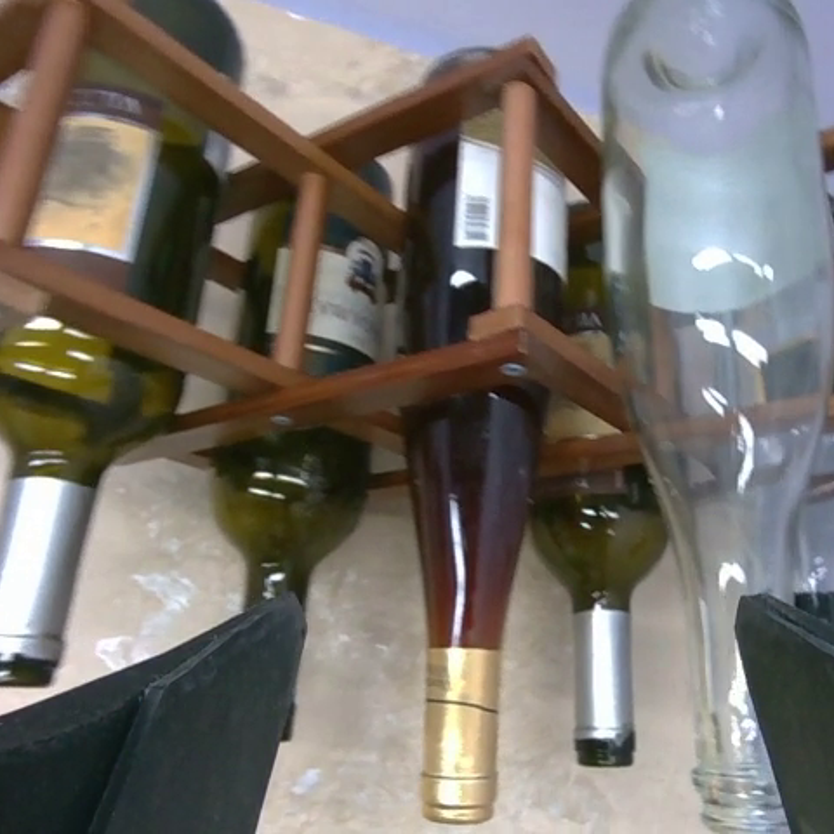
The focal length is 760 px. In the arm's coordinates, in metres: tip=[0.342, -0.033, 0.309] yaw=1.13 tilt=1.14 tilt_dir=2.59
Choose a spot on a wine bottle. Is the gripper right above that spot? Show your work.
Wine bottle: at (289, 485)
Where the gripper would land: (429, 675)
Offset right in the picture ≈ -0.062 m
Offset up in the picture ≈ 0.082 m
Picture right, in the arm's axes = (cos(yaw), sin(yaw)) = (cos(1.13), sin(1.13)) = (0.427, 0.904)
Picture up, in the arm's axes = (-sin(yaw), cos(yaw)) = (-0.904, 0.427)
Move = offset right · picture right + offset up · picture up = -0.062 · (0.427, 0.904) + 0.082 · (-0.904, 0.427) = (-0.101, -0.021) m
New position = tip + move = (0.342, -0.033) + (-0.101, -0.021) = (0.241, -0.054) m
Length of the move = √((-0.101)² + (-0.021)²) = 0.103 m
Lined up (within 0.02 m)? 0.103 ≥ 0.02, so no
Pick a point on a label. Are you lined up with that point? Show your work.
Label: at (101, 165)
Where the gripper would land: (429, 675)
Offset right in the picture ≈ -0.134 m
Offset up in the picture ≈ 0.174 m
Picture right, in the arm's axes = (cos(yaw), sin(yaw)) = (cos(1.13), sin(1.13)) = (0.427, 0.904)
Picture up, in the arm's axes = (-sin(yaw), cos(yaw)) = (-0.904, 0.427)
Move = offset right · picture right + offset up · picture up = -0.134 · (0.427, 0.904) + 0.174 · (-0.904, 0.427) = (-0.215, -0.047) m
New position = tip + move = (0.342, -0.033) + (-0.215, -0.047) = (0.127, -0.080) m
Length of the move = √((-0.215)² + (-0.047)²) = 0.220 m
Lined up (within 0.02 m)? 0.220 ≥ 0.02, so no
